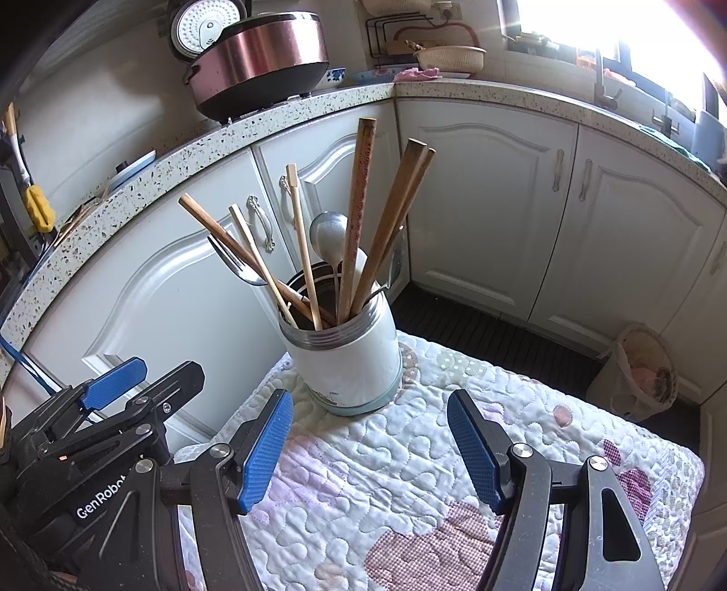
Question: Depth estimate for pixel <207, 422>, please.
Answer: Close to 0.452 m.

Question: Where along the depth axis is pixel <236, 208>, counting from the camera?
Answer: It's 0.174 m away.

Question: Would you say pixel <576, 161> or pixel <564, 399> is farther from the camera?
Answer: Pixel <576, 161> is deeper.

